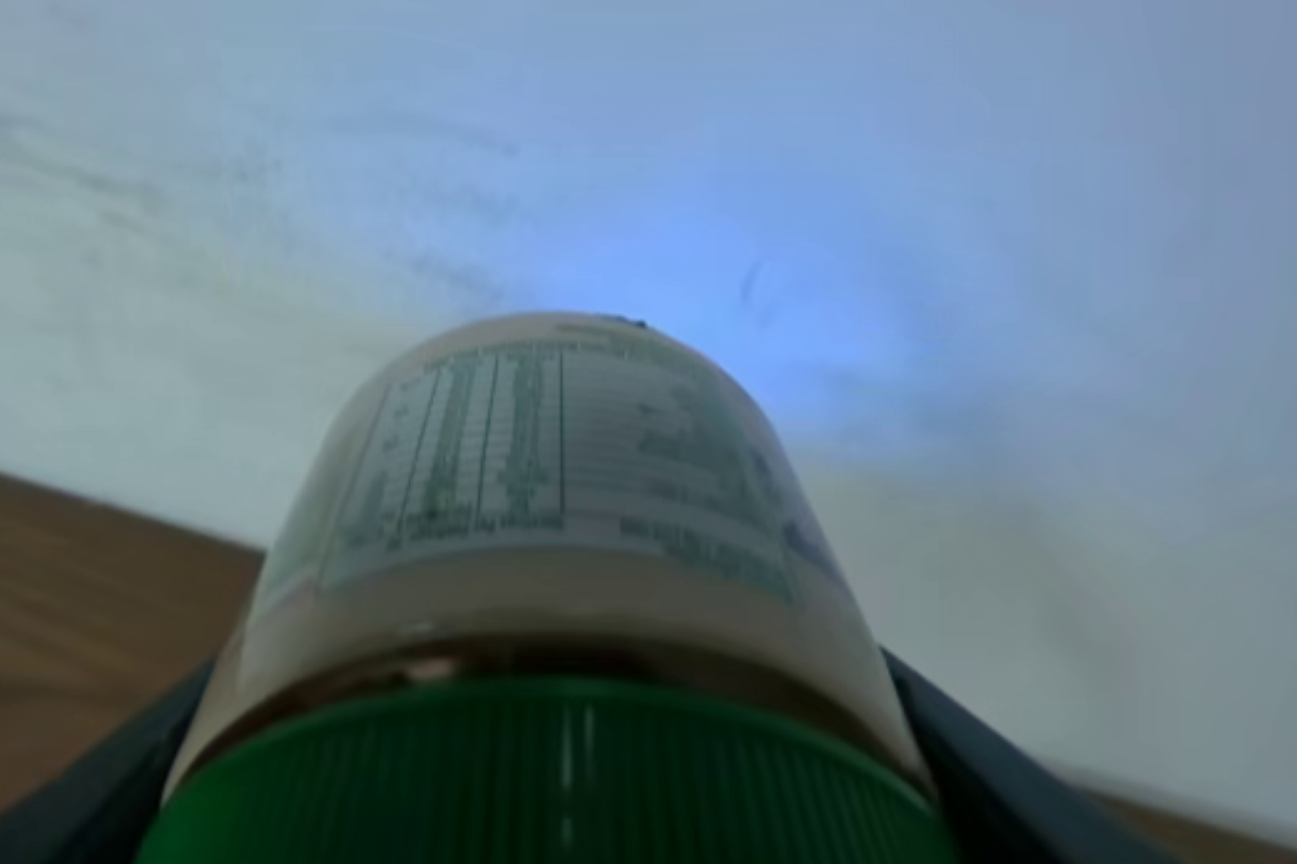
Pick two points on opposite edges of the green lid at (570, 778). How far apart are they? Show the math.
Physical span ≈ 5.4 cm
Opposite edges: (190, 778), (897, 778)
Span in pixels = 897 - 190 = 707 px
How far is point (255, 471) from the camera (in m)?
0.29
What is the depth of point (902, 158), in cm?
17.8
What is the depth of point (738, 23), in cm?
16.8
